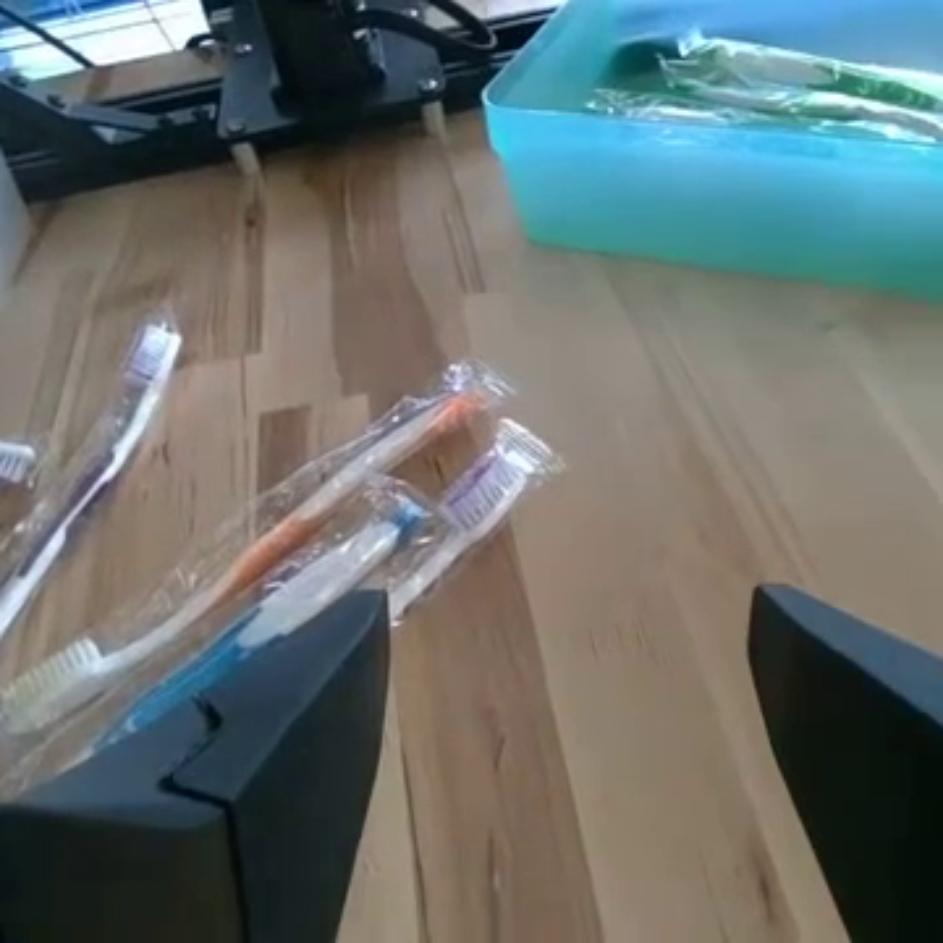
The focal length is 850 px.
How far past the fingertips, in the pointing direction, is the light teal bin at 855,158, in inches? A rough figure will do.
Approximately 9 in
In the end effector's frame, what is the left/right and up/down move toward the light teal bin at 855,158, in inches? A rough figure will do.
4 in to the right and 2 in up
